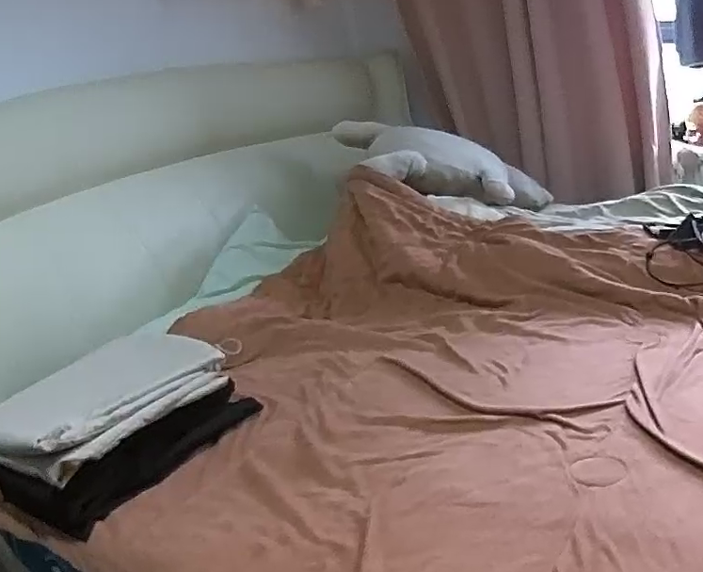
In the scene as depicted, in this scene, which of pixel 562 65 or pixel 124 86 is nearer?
pixel 124 86

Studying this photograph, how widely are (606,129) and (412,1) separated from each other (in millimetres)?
806

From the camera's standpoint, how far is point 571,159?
5.697 ft

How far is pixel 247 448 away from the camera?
61.1 centimetres

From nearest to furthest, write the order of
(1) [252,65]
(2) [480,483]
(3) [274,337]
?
(2) [480,483] → (3) [274,337] → (1) [252,65]

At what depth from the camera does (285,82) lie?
1718mm

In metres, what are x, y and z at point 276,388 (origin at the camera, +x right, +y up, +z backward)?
(-0.100, -0.133, -0.759)

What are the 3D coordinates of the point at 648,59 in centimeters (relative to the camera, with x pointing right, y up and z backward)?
(83.9, 73.4, -150.0)

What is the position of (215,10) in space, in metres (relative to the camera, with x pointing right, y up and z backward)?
(-0.439, 0.882, -1.655)

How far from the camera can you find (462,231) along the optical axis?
118.6 centimetres

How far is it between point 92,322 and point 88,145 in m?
0.42

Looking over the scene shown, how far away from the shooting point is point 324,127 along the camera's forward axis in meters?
1.83

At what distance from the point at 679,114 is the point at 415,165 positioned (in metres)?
1.28

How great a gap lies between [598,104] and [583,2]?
1.103 feet

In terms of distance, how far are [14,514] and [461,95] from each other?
177.7 cm

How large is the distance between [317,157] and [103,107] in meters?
0.67

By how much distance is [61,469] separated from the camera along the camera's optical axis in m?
0.57

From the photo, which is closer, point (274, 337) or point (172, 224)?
point (274, 337)

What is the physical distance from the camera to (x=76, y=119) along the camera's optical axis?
1.22 metres

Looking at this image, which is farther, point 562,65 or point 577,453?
point 562,65

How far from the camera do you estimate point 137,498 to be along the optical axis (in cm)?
55.1

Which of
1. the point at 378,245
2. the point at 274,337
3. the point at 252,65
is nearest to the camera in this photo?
the point at 274,337

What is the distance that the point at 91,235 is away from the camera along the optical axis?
1184 mm
